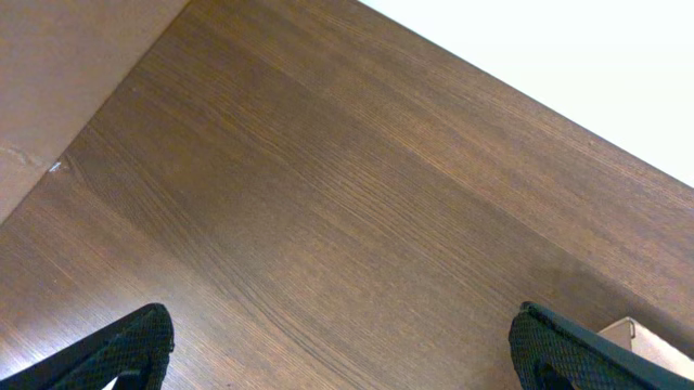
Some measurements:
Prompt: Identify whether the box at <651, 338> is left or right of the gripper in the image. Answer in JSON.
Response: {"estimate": "right"}

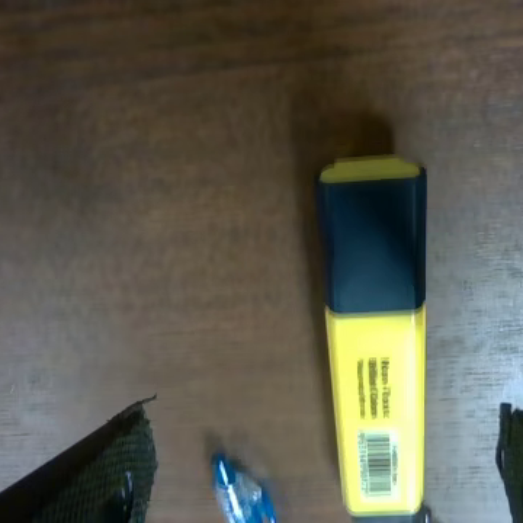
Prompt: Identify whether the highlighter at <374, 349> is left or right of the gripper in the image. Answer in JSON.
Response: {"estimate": "right"}

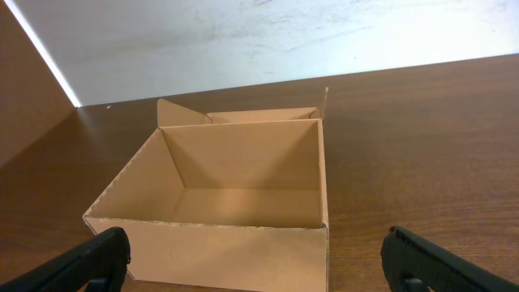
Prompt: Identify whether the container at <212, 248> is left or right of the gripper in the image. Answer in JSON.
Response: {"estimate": "left"}

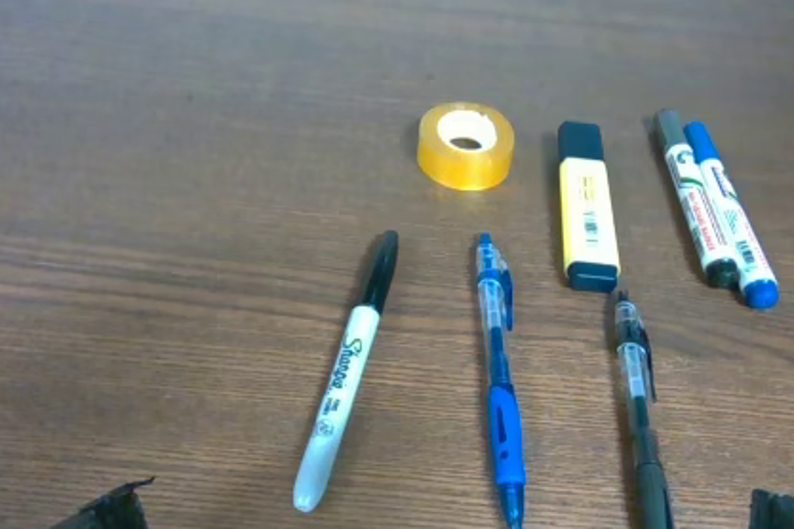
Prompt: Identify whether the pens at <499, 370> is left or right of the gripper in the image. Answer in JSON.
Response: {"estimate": "right"}

